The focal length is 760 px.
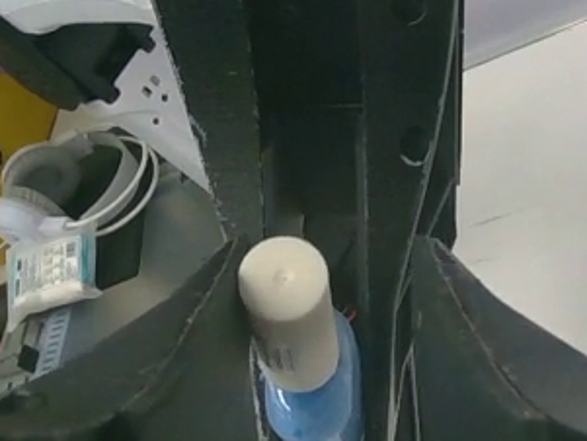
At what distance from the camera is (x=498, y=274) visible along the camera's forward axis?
684mm

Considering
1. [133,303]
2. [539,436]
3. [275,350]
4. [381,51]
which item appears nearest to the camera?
[539,436]

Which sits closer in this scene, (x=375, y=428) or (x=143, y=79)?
(x=375, y=428)

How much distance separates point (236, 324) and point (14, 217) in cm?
93.4

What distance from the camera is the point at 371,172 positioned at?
0.18m

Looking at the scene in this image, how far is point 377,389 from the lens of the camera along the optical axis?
0.19 m

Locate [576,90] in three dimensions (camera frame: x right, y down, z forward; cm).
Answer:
(28.5, -13.1, 74.4)

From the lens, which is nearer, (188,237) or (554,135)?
(554,135)

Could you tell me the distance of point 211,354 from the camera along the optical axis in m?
0.10

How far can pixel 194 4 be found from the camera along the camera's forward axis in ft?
0.55

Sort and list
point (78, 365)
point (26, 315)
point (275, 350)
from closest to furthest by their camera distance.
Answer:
point (78, 365)
point (275, 350)
point (26, 315)

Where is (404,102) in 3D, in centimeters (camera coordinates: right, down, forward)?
(2.6, -2.7, 17.3)

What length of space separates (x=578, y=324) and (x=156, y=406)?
1.963ft

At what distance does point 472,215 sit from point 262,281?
24.93 inches

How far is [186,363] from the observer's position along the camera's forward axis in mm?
90

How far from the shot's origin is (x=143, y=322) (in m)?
0.10

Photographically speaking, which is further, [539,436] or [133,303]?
[133,303]

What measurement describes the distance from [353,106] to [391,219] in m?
0.04

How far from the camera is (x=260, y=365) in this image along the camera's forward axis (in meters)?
0.16

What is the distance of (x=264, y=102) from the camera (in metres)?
0.19

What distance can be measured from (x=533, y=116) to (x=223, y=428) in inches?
27.98

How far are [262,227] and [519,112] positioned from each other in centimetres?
63.9

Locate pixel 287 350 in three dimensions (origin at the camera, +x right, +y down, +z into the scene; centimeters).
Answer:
(-0.1, 2.4, 14.3)
